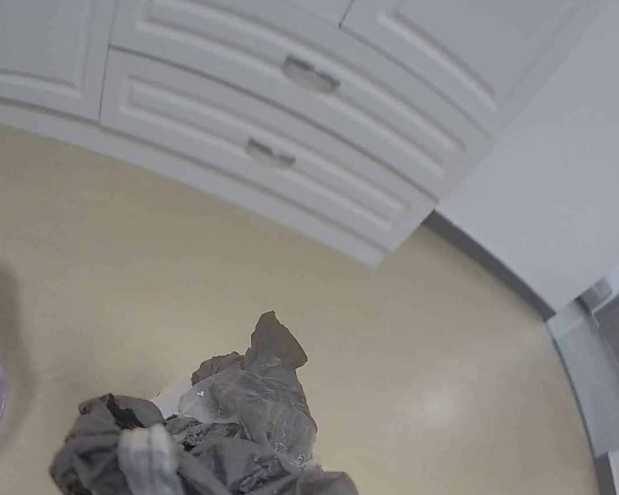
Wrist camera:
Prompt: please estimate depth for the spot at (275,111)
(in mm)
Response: 596 mm

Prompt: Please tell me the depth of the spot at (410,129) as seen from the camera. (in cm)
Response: 61.3 cm

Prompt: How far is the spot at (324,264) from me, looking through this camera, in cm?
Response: 75.4 cm

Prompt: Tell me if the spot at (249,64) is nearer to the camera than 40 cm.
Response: No

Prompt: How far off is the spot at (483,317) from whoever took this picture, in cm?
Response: 112.5 cm

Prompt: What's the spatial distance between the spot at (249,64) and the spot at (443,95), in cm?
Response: 37.1 cm

